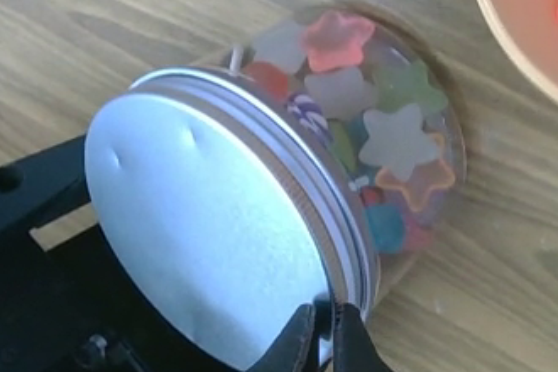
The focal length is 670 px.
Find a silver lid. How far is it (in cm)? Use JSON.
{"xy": [230, 218], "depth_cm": 15.2}
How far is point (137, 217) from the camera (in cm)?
17.3
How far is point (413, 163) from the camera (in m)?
0.169
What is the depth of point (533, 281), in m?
0.202
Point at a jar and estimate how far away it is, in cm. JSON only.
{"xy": [278, 176], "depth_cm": 13.7}
